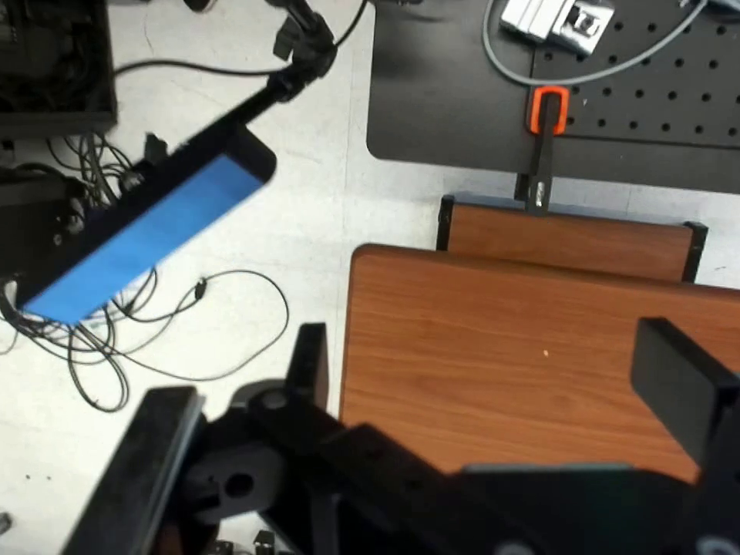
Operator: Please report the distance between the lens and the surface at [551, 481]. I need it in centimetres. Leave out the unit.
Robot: 9.3
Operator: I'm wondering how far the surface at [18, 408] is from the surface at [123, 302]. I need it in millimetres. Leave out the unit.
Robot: 603
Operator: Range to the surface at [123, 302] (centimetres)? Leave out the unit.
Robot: 163.3
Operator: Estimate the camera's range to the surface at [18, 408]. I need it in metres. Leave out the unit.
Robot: 1.862
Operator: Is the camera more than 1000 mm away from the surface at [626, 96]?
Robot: no
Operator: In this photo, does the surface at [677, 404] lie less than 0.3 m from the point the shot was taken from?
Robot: yes
